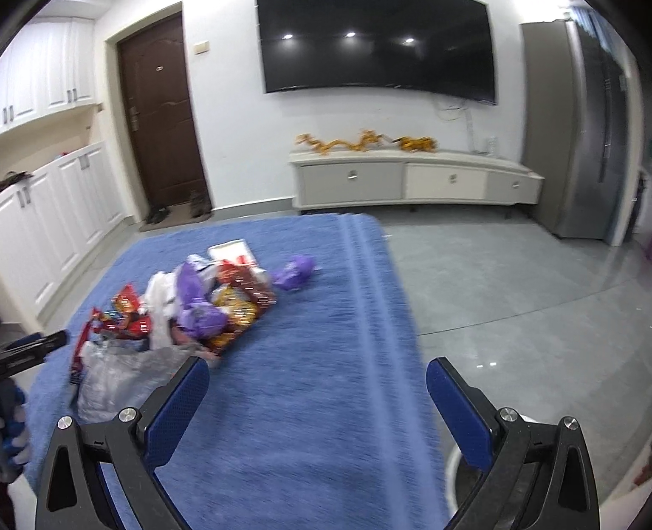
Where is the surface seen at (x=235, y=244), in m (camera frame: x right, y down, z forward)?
(-0.145, -0.035, 0.404)

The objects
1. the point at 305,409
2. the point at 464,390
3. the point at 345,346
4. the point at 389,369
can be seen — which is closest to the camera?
the point at 464,390

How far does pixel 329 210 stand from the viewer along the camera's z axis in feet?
5.172

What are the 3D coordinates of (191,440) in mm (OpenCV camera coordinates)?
(-122, 157, 175)

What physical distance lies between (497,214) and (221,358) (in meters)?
2.045

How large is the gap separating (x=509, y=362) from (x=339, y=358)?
0.796 meters

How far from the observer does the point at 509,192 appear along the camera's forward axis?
4.814ft

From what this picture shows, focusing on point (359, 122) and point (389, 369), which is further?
point (359, 122)

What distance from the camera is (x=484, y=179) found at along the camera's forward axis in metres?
1.417

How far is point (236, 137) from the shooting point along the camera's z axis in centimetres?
145.4

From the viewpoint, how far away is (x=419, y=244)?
1.328 meters

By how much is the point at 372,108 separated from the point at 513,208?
1.420 m

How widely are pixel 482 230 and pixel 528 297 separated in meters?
0.631

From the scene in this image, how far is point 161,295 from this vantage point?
278 mm

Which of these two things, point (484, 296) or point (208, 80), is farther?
point (208, 80)

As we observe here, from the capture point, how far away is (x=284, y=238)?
0.461 meters

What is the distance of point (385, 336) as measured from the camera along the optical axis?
26.9 cm
